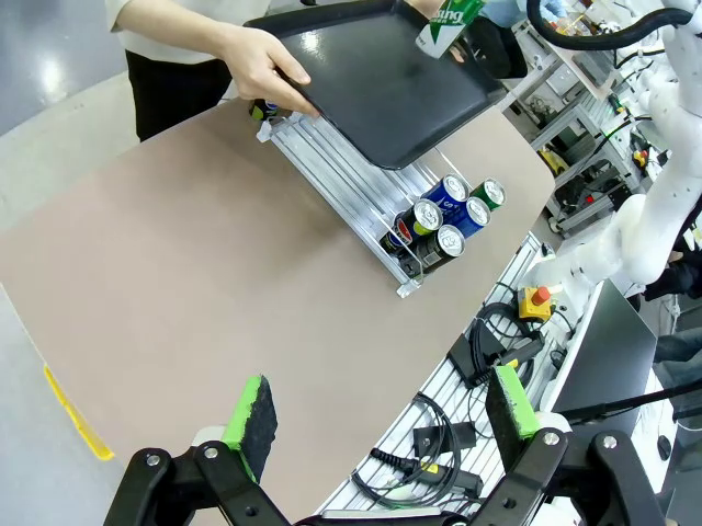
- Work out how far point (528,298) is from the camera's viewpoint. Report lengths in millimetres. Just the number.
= 925
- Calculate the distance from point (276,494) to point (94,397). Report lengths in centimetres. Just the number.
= 27.4
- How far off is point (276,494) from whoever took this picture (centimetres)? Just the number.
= 47.0
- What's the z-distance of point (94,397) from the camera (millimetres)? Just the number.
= 418
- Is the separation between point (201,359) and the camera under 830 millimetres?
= Yes
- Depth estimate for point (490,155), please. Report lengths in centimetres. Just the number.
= 92.6
